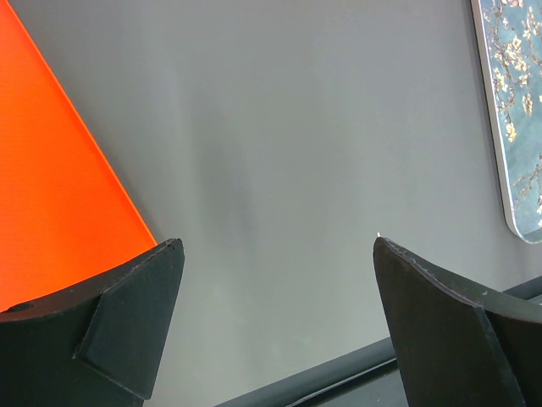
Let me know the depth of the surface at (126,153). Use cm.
27.8 cm
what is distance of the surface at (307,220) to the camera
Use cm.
34.1 cm
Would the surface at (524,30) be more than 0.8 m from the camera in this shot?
Nope
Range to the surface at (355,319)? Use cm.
36.2 cm
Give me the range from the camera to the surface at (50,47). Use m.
0.258 m
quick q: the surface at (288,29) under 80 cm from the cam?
Yep
